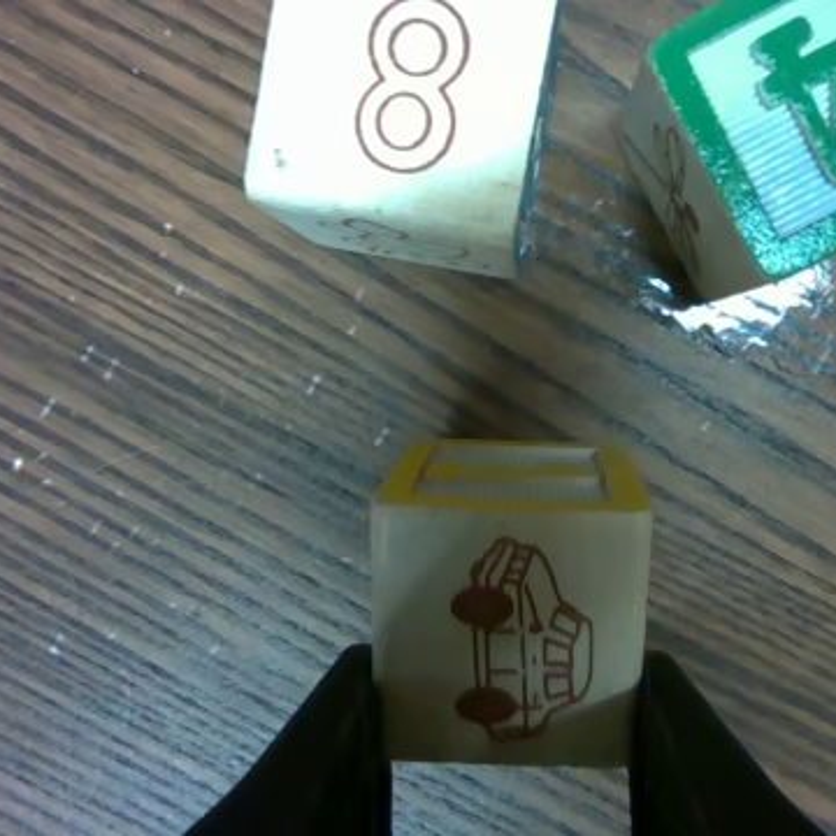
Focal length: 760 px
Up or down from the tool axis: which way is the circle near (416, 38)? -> up
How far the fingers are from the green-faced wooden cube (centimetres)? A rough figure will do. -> 7 centimetres
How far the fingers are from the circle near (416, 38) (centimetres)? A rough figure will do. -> 8 centimetres
